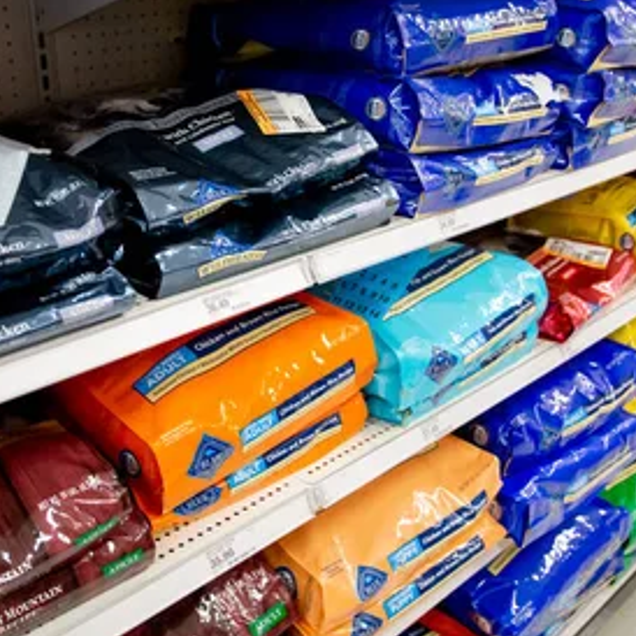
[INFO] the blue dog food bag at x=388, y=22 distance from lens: 135 centimetres.
